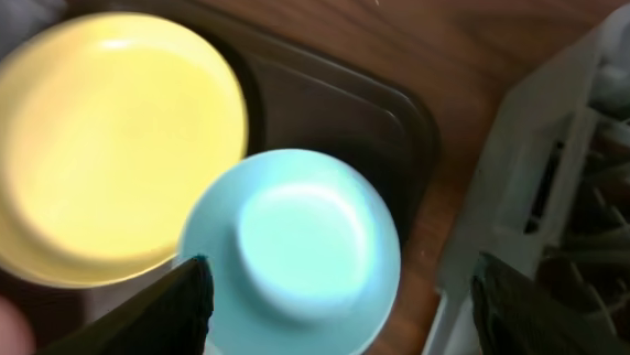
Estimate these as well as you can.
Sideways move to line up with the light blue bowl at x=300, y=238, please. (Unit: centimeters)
Looks like 2.2 centimeters left.
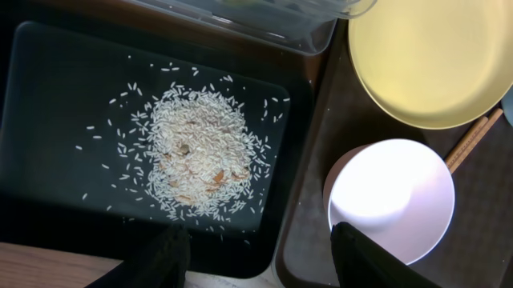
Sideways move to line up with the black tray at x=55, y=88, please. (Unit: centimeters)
Looks like 18.0 centimeters left.
